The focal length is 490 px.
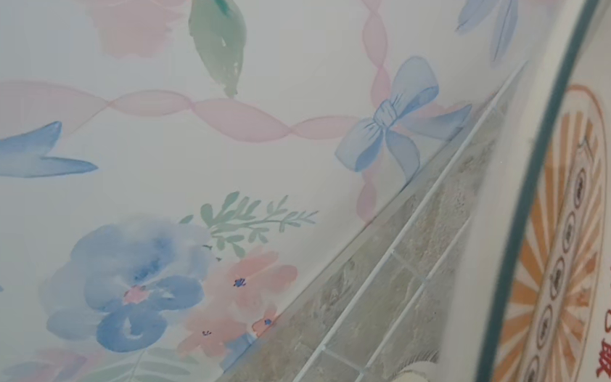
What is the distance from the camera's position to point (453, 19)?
0.51 m

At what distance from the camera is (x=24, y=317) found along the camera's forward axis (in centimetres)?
53.4

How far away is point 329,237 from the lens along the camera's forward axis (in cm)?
59.9

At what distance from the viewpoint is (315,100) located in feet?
1.68

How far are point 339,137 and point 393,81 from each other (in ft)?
0.27

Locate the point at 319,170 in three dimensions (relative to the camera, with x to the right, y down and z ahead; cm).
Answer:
(2.0, -2.2, 55.1)

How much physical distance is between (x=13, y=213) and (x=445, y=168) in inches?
15.66

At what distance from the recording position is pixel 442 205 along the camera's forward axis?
1.700 feet

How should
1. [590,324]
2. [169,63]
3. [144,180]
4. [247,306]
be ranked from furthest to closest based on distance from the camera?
1. [247,306]
2. [144,180]
3. [169,63]
4. [590,324]

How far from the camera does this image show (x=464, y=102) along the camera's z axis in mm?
564

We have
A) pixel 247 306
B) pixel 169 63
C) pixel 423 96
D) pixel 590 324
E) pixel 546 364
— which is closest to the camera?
pixel 546 364

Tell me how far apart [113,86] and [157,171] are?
0.268 feet

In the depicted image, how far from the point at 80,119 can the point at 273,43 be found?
166 mm

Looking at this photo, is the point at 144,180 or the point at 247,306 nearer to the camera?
the point at 144,180

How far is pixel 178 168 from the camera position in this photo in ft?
1.66

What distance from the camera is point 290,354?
56.4 centimetres

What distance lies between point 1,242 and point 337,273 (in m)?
0.30

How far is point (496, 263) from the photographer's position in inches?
2.77

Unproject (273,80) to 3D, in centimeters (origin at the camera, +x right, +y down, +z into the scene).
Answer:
(-2.6, -10.0, 48.9)

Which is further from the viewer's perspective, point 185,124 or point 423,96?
point 423,96

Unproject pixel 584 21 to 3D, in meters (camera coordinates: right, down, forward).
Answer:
(0.047, -0.027, 0.072)

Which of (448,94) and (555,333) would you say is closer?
(555,333)

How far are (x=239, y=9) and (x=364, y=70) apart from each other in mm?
136
